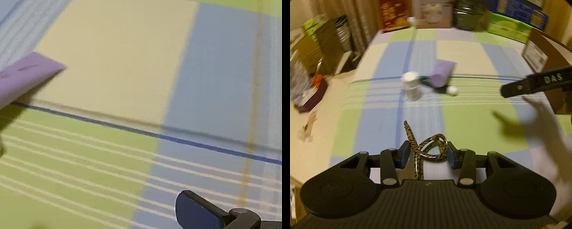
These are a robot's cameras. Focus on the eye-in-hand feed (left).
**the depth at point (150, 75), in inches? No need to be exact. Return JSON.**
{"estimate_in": 10}

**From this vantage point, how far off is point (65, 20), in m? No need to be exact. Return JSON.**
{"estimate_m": 0.31}

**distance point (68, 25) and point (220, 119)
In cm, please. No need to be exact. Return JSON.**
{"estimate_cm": 18}

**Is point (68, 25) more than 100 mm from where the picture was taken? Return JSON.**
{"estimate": true}

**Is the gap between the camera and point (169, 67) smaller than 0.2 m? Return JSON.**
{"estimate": false}

